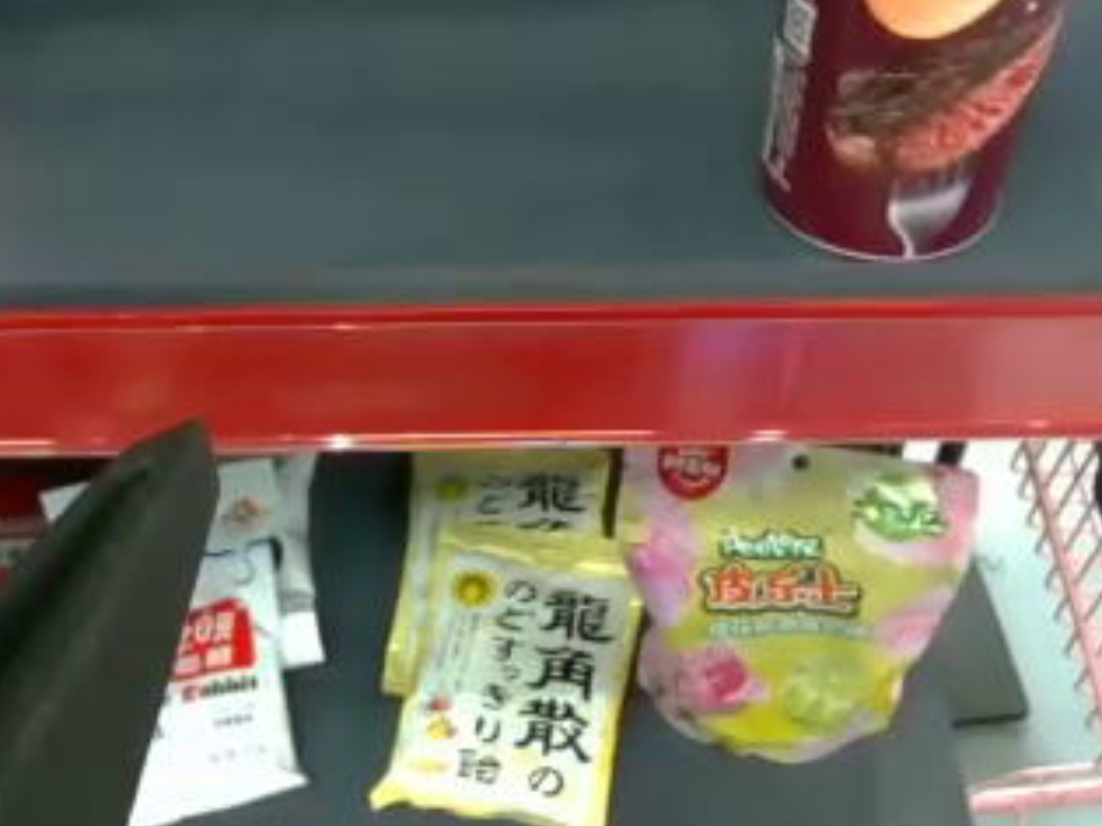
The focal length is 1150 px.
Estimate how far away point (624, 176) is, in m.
0.329
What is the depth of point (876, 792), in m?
0.656
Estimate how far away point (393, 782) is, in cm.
64.9
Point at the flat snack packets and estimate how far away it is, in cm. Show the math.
Pixel: (551, 659)
Edge pixels: (487, 818), (536, 532)
Span in pixels = √((536 - 487)² + (818 - 532)²) = 290 px
True span ≈ 18.2 cm
Distance = focal length × true span / span in pixels = 1150 × 18.2 / 290 = 72.2 cm
